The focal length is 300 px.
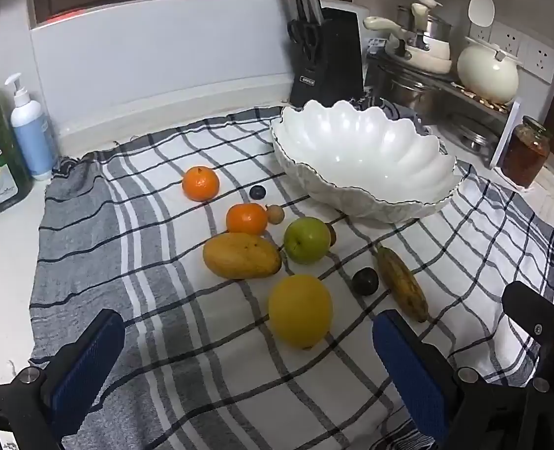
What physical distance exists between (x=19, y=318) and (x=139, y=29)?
0.477 meters

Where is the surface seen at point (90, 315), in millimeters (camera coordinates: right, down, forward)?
(-180, 89, 245)

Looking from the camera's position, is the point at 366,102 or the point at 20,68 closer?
the point at 20,68

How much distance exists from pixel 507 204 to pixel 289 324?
19.59 inches

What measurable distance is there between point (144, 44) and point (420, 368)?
57.0cm

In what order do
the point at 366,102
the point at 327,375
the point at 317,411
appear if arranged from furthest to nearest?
the point at 366,102 > the point at 327,375 > the point at 317,411

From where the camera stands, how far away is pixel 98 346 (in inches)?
3.11

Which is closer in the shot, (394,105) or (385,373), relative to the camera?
(385,373)

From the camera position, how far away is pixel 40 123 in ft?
1.110

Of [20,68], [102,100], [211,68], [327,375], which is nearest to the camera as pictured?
[327,375]

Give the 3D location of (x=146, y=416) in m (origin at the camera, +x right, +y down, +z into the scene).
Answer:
(-0.100, 0.153, 0.189)

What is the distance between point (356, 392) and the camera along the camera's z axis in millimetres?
224

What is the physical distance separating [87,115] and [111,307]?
381 millimetres

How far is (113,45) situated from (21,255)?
0.369 m

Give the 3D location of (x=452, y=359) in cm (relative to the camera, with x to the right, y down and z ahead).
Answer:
(18.3, 13.5, 25.0)

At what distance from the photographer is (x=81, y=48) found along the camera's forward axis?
1.182ft

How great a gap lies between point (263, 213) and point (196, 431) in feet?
0.746

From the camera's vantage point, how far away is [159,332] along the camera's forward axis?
0.246m

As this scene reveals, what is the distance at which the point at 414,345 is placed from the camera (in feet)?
0.268

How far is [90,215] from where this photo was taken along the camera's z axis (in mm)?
343

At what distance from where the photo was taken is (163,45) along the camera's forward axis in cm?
44.7

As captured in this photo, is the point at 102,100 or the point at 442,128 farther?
the point at 442,128

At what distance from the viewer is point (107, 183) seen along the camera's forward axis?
0.387m
